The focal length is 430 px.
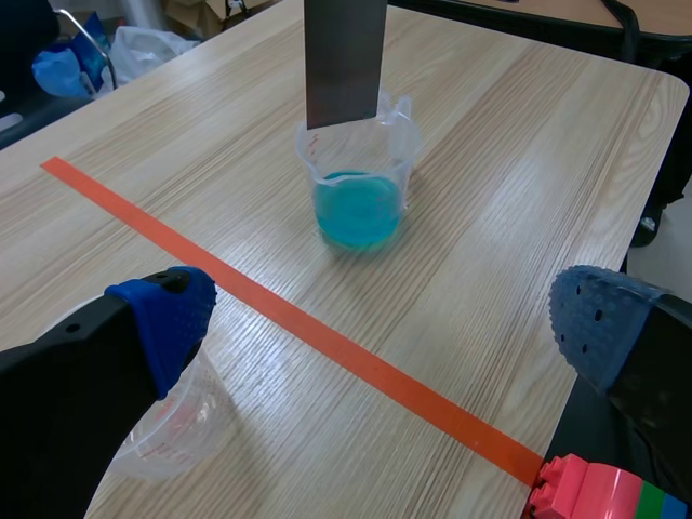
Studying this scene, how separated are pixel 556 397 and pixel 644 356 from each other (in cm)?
22.0

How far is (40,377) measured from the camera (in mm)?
66

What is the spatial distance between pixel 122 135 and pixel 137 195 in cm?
11.4

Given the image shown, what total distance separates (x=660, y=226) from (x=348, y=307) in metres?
1.165

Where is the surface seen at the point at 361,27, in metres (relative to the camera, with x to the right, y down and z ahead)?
(0.007, -0.149, 0.262)

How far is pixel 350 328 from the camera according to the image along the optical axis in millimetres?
311

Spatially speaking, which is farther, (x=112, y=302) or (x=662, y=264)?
(x=662, y=264)

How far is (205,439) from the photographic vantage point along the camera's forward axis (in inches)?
10.00

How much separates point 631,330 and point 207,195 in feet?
1.282

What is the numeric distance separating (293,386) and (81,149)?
1.245 ft

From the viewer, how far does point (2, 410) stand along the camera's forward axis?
0.061 m

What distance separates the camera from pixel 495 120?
0.460m

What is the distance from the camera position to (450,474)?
24.7cm

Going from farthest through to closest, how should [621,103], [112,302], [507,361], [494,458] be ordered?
[621,103] > [507,361] > [494,458] > [112,302]

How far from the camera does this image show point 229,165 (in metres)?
0.436

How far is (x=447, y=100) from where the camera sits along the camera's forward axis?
48.7 centimetres

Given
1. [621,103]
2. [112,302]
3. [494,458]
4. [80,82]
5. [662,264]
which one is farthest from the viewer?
[80,82]

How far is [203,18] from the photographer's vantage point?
1594 millimetres

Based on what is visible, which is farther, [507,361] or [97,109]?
[97,109]

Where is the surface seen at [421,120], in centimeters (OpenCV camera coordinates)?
(7.8, -16.1, 46.5)

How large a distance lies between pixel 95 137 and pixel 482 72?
0.464 m

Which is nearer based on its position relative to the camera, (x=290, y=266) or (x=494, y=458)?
(x=494, y=458)

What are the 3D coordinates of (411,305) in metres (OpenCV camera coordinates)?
(0.046, 0.029, 0.320)
